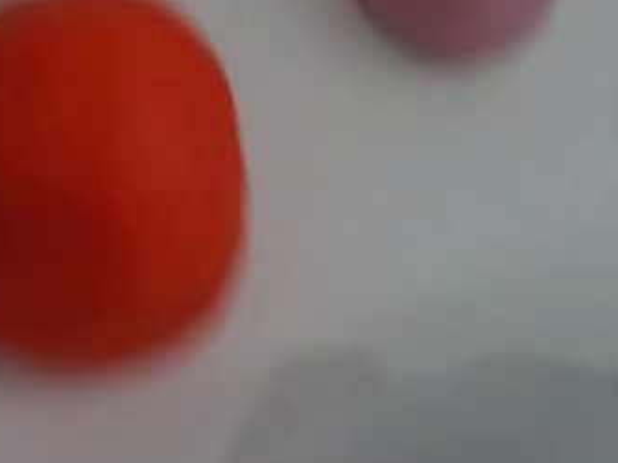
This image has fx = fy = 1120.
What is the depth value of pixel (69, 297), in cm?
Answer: 23.2
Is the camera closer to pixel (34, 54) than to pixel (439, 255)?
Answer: yep
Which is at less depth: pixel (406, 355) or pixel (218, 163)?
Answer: pixel (218, 163)
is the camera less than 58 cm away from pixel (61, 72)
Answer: yep
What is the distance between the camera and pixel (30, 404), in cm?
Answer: 26.6
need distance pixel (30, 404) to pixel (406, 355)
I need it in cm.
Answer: 9.9
